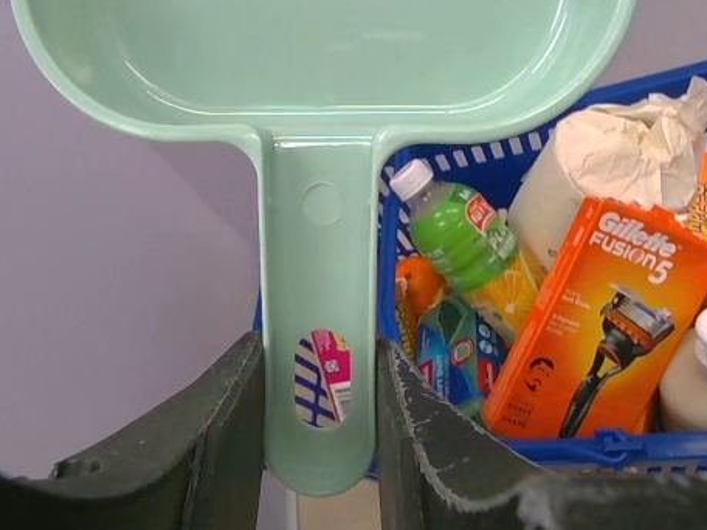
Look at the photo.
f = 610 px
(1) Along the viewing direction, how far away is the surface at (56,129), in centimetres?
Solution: about 52.3 cm
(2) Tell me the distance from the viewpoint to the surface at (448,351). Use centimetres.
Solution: about 50.1 cm
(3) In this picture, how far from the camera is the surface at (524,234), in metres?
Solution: about 0.480 m
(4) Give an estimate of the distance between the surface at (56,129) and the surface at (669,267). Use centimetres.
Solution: about 50.2 cm
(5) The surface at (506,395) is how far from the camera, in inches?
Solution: about 16.6 in
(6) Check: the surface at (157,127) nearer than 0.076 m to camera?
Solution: nope
